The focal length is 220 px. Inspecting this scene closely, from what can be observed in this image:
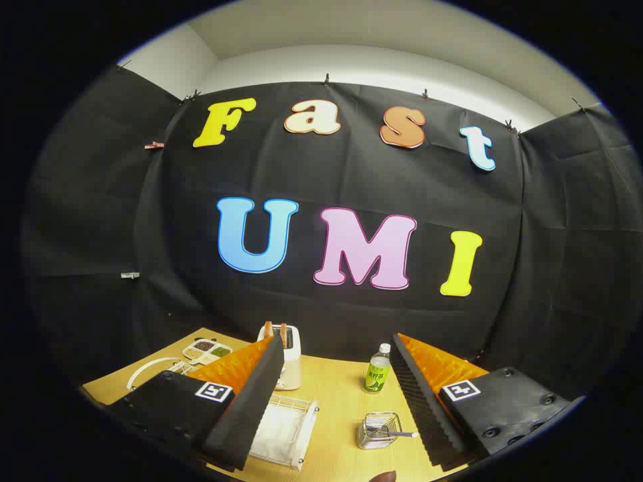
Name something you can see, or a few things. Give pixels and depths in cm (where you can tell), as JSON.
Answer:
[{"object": "wooden table", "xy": [336, 388], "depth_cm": 51.5}, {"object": "small metal wire basket", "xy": [376, 428]}, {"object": "white toaster", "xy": [288, 357]}, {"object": "white wire dish rack", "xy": [302, 418]}, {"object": "green label", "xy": [378, 370], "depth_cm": 46.4}, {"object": "plate", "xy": [274, 434]}]

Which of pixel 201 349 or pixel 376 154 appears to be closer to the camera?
pixel 201 349

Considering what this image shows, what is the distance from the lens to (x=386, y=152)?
75.3 centimetres

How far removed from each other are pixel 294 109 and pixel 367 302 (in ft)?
3.12

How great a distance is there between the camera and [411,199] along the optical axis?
74.5 cm

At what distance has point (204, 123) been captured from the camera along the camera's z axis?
811 millimetres

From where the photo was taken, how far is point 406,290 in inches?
29.18

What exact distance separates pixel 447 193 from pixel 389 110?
18.77 inches

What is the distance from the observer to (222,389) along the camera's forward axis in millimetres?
60

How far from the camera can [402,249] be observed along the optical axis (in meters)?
0.74

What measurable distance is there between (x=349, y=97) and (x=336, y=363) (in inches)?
48.40

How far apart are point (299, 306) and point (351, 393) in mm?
400

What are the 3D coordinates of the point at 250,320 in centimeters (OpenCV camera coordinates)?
(-28.7, 35.8, 78.8)

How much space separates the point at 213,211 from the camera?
798mm

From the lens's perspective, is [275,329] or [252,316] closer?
[275,329]

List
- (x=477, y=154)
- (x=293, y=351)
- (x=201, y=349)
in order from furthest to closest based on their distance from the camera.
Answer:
(x=477, y=154)
(x=201, y=349)
(x=293, y=351)

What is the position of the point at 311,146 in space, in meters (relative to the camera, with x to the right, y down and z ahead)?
(-0.047, -0.413, 0.771)

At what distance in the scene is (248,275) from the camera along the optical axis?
78.6cm
